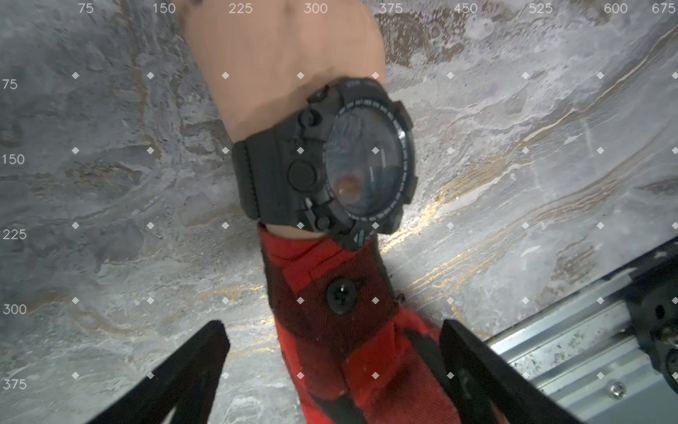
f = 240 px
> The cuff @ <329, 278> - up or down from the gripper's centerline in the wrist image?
Up
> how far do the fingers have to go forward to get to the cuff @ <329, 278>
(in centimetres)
Roughly 0.7 centimetres
